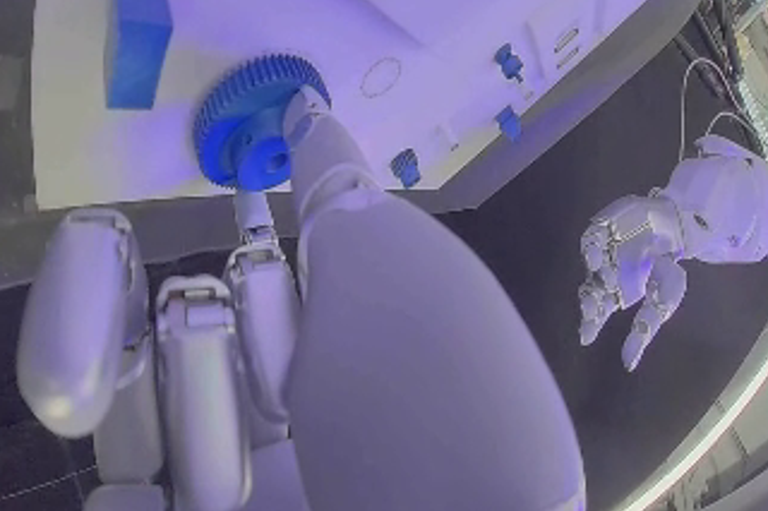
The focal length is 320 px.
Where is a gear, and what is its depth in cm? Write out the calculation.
Pixel: (258, 121)
Edges: (221, 186), (286, 55)
Span in pixels = sqrt((286 - 221)^2 + (186 - 55)^2) = 146 px
Real span: about 5.5 cm
Depth = focal length * real span / span in pixels = 320 * 5.5 / 146 = 12.1 cm
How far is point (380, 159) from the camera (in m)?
0.243
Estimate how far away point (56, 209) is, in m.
0.109
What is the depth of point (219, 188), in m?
0.171
